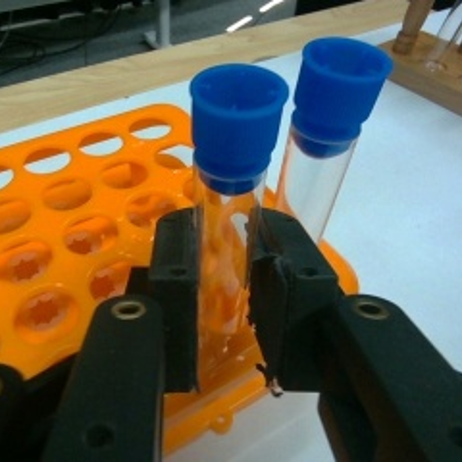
Q: If the arm picks up the blue cap at pixel (239, 91) and sets it down on the test tube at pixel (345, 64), is its sideways motion in the image leftward?
A: no
Q: Of the test tube or the blue cap at pixel (239, 91), which would a left-moving sweep hit last?
A: the blue cap
